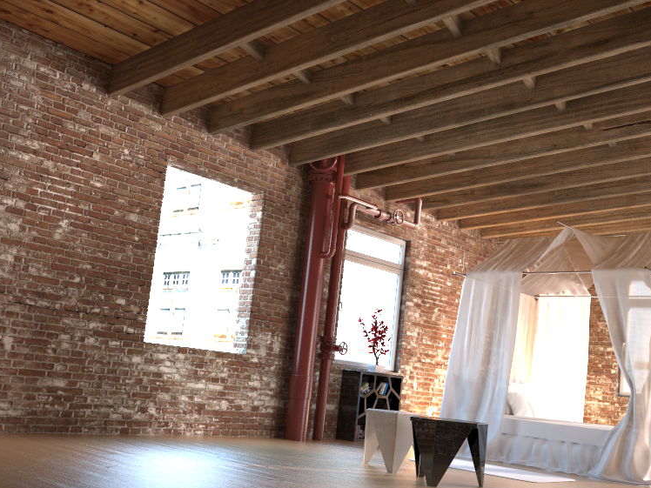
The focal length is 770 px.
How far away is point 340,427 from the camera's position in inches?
362

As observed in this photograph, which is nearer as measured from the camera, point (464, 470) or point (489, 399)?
point (464, 470)

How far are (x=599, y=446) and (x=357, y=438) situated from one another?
9.28 ft

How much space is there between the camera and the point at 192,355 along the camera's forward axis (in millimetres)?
7754

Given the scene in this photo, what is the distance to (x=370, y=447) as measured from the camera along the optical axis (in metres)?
6.66

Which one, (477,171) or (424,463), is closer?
(424,463)

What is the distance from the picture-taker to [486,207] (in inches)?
410

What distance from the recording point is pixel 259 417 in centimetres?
836

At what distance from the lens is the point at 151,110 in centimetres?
755

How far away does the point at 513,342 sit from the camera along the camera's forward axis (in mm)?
8387

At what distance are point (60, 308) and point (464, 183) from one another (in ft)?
16.1

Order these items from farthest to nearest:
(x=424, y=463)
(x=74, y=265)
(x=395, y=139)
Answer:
(x=395, y=139), (x=74, y=265), (x=424, y=463)

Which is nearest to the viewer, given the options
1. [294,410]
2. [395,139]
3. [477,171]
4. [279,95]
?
[279,95]

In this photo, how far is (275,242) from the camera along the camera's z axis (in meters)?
8.65

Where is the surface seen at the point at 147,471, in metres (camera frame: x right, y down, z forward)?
(-1.14, 1.47, 4.91)

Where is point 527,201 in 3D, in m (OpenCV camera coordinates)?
(2.63, -0.55, 9.98)

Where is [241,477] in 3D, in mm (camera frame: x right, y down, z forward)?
(-548, 1548, 5008)

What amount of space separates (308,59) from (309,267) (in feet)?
9.82

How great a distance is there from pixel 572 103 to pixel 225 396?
4503mm

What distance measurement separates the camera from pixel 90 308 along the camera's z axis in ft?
22.8

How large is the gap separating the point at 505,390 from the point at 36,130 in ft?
17.7

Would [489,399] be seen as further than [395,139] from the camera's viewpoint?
Yes

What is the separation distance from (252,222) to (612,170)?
408cm
